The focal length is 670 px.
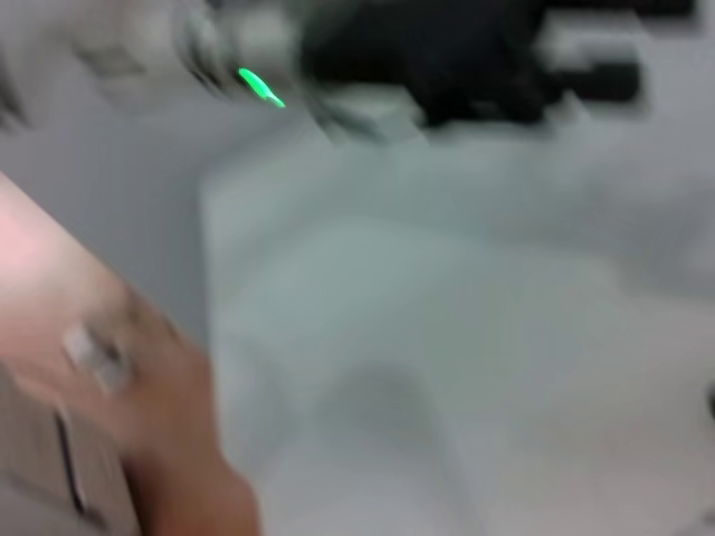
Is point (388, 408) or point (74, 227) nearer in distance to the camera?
point (388, 408)

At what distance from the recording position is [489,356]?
0.397 m

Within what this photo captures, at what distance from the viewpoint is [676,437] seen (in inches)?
12.68

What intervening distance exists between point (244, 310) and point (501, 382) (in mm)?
232

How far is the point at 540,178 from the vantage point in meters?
0.485

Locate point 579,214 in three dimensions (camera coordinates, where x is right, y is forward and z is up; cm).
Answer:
(14.0, 44.3, 3.6)

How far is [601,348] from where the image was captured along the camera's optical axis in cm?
36.9

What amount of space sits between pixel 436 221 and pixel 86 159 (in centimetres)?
42.4

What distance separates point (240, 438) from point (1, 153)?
45.3 centimetres

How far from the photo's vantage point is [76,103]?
686 mm

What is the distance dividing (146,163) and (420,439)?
50.7 cm

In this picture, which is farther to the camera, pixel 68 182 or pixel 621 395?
pixel 68 182

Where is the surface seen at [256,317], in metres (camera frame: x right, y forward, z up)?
(-0.084, 0.522, -0.037)

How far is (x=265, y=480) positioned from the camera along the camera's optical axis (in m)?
0.408

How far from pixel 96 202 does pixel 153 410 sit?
69.3 cm

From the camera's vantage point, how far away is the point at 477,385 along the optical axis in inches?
15.21

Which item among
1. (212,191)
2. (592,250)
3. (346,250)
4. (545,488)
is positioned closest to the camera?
(545,488)

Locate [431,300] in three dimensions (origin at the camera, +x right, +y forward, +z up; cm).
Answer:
(4.4, 44.7, -2.1)

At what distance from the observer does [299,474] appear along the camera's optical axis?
1.312 ft

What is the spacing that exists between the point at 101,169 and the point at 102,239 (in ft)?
0.327

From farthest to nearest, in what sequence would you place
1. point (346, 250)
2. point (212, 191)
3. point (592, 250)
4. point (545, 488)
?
point (212, 191) > point (346, 250) > point (592, 250) > point (545, 488)

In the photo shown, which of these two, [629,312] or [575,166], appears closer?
[629,312]

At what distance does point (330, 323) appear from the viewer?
18.71 inches
